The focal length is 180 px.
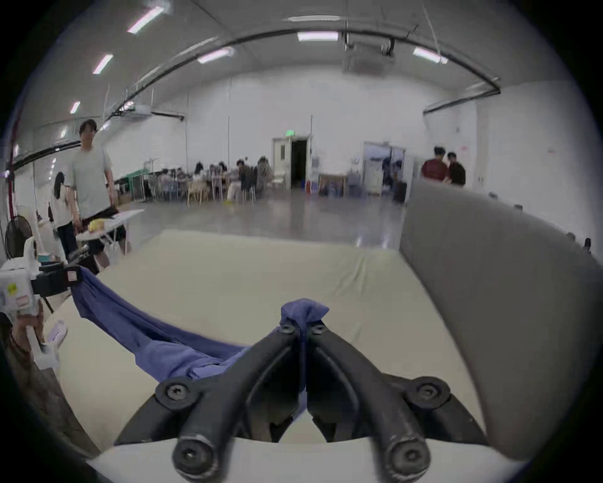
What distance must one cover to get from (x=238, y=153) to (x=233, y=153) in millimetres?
246

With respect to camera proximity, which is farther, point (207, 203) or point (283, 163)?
point (283, 163)

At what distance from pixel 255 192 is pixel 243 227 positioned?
2.509 meters

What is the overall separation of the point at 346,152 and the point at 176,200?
646.8 centimetres

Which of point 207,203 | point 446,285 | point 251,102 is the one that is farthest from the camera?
point 251,102

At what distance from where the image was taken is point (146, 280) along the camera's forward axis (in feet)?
2.380

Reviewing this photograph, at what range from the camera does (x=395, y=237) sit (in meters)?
2.880

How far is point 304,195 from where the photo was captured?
6.062 meters

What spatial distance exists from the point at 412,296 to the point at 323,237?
2047 millimetres

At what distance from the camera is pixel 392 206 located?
5.285 meters

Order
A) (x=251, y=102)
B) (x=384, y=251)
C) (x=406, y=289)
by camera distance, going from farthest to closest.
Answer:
(x=251, y=102) → (x=384, y=251) → (x=406, y=289)

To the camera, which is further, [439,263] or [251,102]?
[251,102]

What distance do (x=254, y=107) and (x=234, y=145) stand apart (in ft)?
5.813

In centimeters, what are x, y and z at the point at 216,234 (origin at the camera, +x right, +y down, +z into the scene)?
(-67.7, -5.6, 133.0)

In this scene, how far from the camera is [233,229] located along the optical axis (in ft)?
9.447

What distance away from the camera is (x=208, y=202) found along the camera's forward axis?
4909mm

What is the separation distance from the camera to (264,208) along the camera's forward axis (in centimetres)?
429.0

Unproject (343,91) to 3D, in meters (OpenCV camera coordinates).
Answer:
(1.585, -5.599, 5.029)

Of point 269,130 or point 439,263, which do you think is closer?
point 439,263

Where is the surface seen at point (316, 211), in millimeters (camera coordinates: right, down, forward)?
(357, -697, 4109)

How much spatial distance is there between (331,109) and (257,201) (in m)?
4.454

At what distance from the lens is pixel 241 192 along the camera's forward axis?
15.477 feet

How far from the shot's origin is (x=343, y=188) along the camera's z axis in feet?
19.754
